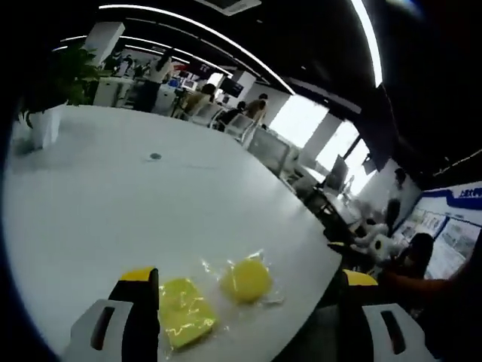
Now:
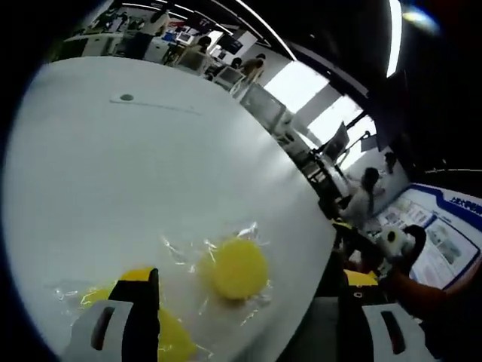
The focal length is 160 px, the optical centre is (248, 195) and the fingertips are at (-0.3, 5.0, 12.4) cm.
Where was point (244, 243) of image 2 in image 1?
[251, 261]
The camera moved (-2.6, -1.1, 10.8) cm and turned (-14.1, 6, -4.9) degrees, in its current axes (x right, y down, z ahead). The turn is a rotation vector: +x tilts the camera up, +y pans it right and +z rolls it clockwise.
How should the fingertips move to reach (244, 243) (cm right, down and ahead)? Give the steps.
Match in image 1: (251, 261)
Lens distortion: too large to triangulate
Depth by eye ~ 18.8 cm
Right of the camera ~ -0.6 cm
Down from the camera ~ 5.8 cm
Offset = (right, down, depth) - fingertips = (-0.6, 5.8, 18.8) - (-0.3, 5.0, 12.4) = (-0.3, 0.8, 6.4) cm
Between the fingers? no
